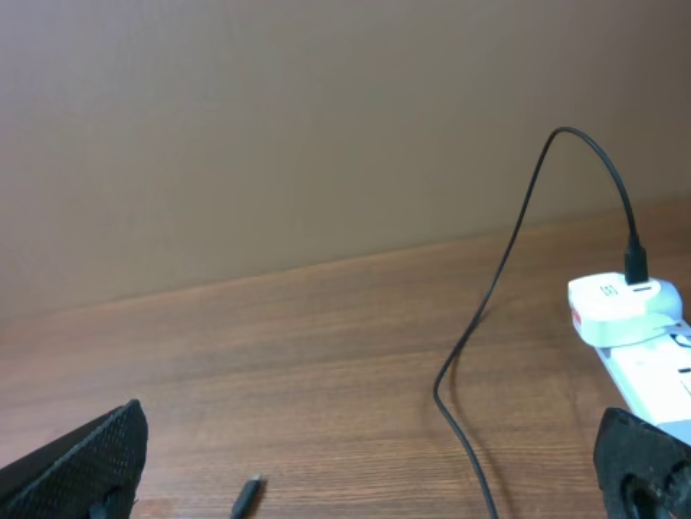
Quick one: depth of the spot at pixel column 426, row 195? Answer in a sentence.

The photo places the spot at pixel column 426, row 195 at a depth of 60.0 cm.

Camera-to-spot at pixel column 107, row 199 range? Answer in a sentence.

The spot at pixel column 107, row 199 has a depth from the camera of 68.2 cm.

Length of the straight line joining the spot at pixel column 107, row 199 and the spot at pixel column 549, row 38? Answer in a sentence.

distance from the spot at pixel column 107, row 199 to the spot at pixel column 549, row 38 is roughly 61.3 cm

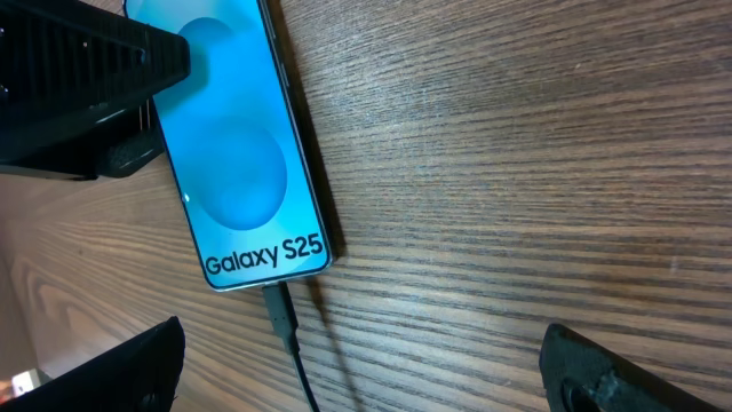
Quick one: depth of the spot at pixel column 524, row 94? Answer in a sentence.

The photo places the spot at pixel column 524, row 94 at a depth of 10.7 cm.

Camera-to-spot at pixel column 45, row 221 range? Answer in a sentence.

The spot at pixel column 45, row 221 has a depth from the camera of 45.1 cm.

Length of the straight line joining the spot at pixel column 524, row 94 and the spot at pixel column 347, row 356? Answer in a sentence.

distance from the spot at pixel column 524, row 94 to the spot at pixel column 347, row 356 is roughly 13.6 cm

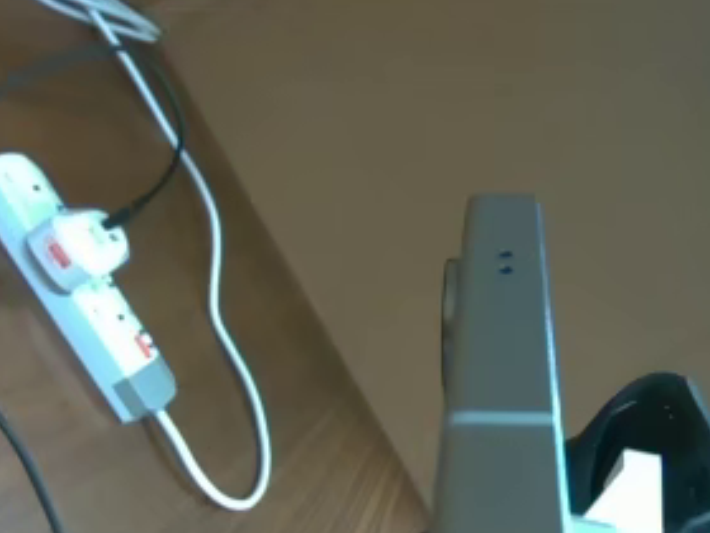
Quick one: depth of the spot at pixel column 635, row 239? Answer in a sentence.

The photo places the spot at pixel column 635, row 239 at a depth of 90.2 cm.

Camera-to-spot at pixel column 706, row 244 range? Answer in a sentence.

The spot at pixel column 706, row 244 has a depth from the camera of 88.0 cm.

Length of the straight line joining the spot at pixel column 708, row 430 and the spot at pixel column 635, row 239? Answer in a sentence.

distance from the spot at pixel column 708, row 430 to the spot at pixel column 635, row 239 is roughly 67.4 cm

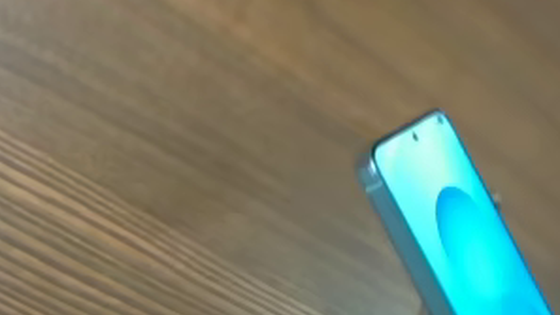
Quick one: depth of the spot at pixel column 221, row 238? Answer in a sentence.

The photo places the spot at pixel column 221, row 238 at a depth of 40.2 cm.

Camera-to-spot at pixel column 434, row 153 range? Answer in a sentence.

The spot at pixel column 434, row 153 has a depth from the camera of 21.6 cm.

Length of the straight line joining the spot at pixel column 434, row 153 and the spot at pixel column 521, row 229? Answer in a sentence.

distance from the spot at pixel column 434, row 153 to the spot at pixel column 521, row 229 is roughly 33.5 cm

